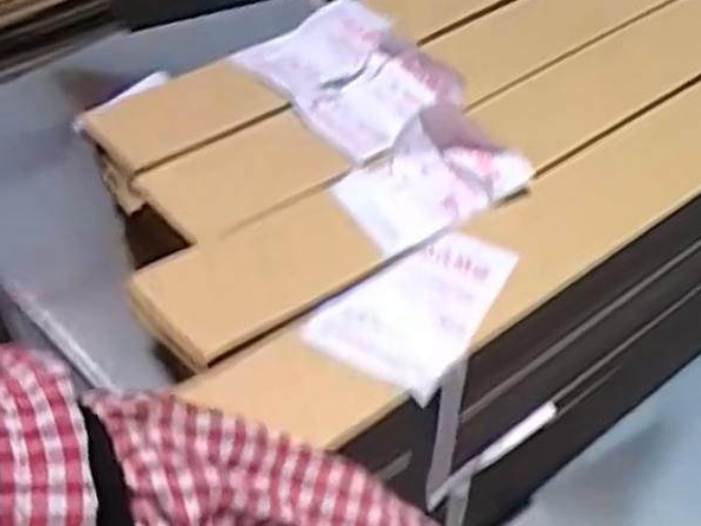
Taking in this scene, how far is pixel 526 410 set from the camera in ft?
1.854

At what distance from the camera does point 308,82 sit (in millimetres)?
613

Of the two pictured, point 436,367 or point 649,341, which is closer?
point 436,367

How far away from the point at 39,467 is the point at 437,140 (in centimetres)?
35.1

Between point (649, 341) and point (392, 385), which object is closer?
point (392, 385)

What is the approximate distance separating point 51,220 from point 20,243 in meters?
0.055

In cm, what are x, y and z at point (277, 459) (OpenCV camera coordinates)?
(-2.6, 7.2, 33.2)

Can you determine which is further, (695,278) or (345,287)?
(695,278)

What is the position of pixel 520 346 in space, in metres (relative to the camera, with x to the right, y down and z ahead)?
(0.095, 0.046, 0.498)

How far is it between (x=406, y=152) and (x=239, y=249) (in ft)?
0.404

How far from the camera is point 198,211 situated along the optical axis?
1.746ft

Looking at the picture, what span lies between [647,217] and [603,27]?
0.690 feet

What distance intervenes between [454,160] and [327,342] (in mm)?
155

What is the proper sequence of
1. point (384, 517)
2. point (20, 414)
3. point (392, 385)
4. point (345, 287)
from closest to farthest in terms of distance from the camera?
point (20, 414)
point (384, 517)
point (392, 385)
point (345, 287)

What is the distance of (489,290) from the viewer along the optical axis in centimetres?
49.5

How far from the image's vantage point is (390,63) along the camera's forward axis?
0.635m

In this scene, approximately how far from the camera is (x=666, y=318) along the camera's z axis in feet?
2.099

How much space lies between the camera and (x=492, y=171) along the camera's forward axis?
0.546 meters

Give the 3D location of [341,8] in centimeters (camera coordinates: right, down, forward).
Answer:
(-0.5, -18.8, 68.9)

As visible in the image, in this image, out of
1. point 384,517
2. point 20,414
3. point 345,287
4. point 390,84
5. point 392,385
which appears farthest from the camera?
point 390,84

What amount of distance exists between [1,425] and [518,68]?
1.529 feet

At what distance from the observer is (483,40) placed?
0.661m

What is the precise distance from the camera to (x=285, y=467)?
1.092 ft
